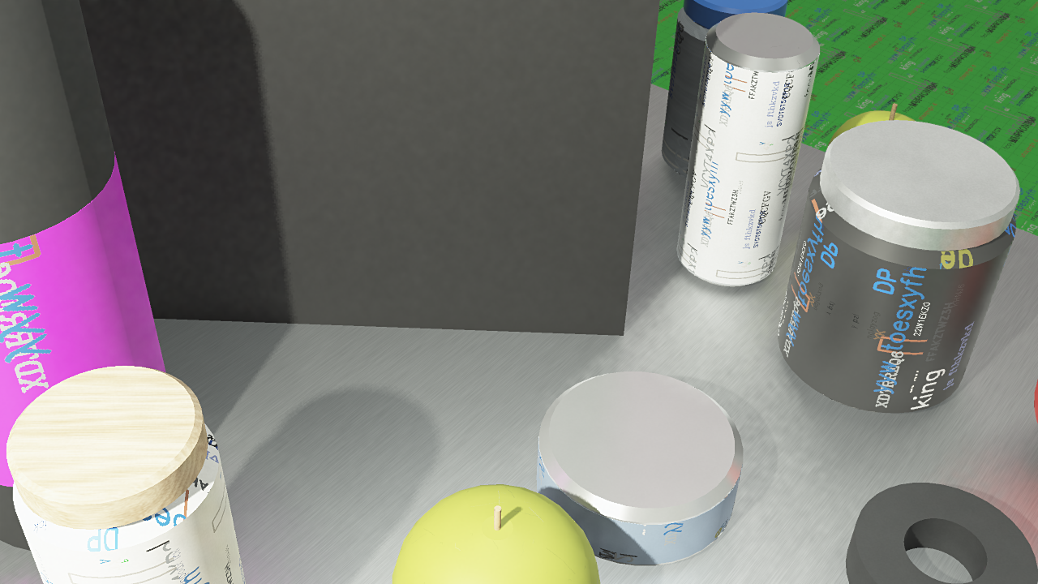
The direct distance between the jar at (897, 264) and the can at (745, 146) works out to 10.3 centimetres.
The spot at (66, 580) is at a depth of 35.6 centimetres.
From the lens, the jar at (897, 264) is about 49.3 centimetres away.
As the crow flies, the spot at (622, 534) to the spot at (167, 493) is 19.1 centimetres.
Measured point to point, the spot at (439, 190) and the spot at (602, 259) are 8.5 centimetres apart.
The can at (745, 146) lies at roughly 56.2 centimetres from the camera.
